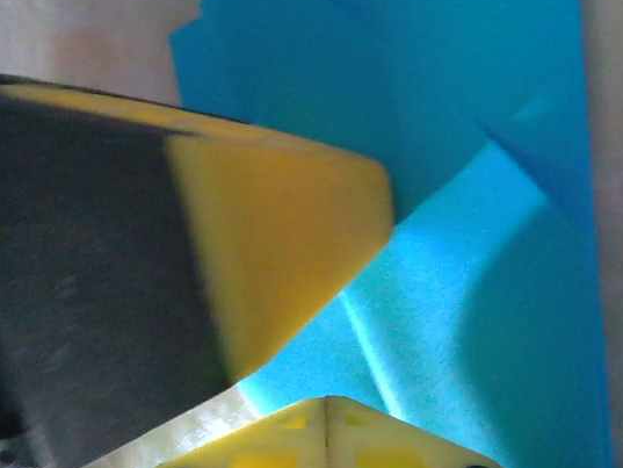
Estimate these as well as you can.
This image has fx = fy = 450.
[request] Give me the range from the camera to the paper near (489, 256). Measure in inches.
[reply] 3.0
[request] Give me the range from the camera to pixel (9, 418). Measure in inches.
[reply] 3.0
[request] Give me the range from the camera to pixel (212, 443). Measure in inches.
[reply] 2.8
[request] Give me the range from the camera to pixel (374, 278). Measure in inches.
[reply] 3.7
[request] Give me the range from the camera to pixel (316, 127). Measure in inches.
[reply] 3.7
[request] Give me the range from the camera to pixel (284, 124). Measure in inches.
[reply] 4.0
